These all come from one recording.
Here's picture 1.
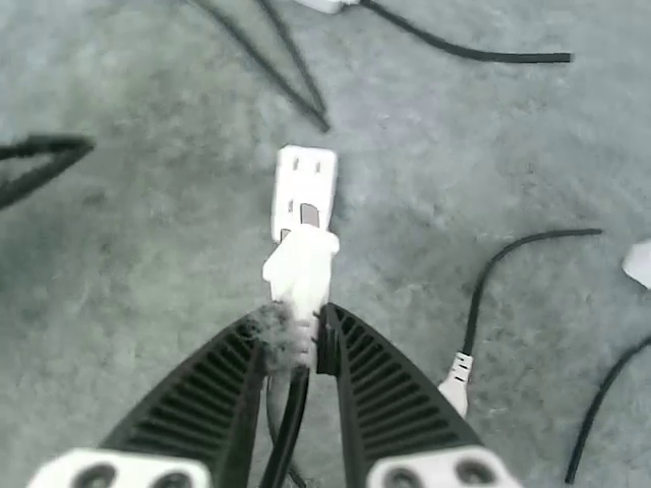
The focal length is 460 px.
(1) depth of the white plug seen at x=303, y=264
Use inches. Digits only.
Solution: 5.4
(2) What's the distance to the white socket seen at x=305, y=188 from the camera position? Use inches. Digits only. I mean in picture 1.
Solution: 9.5
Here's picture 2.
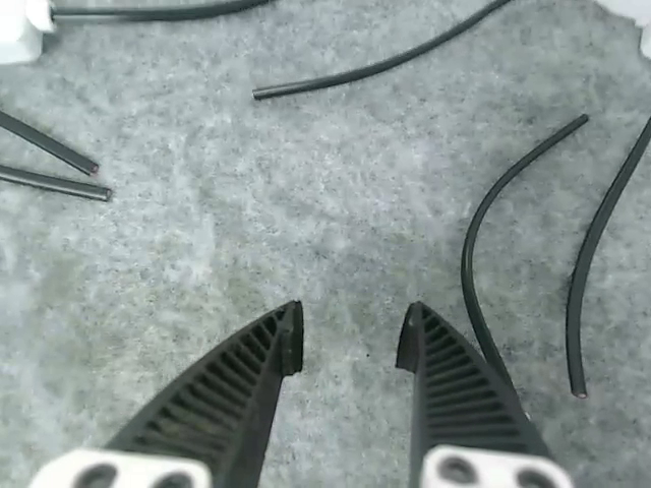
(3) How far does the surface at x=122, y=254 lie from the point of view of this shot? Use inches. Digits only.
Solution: 6.6
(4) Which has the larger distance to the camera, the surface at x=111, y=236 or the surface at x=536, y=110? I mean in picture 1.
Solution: surface at x=536, y=110
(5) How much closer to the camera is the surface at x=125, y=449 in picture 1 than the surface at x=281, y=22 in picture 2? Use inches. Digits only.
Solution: 4.2
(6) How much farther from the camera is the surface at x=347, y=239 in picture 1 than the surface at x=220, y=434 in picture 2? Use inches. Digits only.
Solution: 7.0
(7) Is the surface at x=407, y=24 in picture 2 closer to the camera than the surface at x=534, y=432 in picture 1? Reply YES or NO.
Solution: YES.
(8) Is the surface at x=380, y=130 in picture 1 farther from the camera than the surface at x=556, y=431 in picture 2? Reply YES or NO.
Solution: YES.
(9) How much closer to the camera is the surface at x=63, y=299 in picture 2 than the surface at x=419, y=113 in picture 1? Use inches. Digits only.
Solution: 4.2
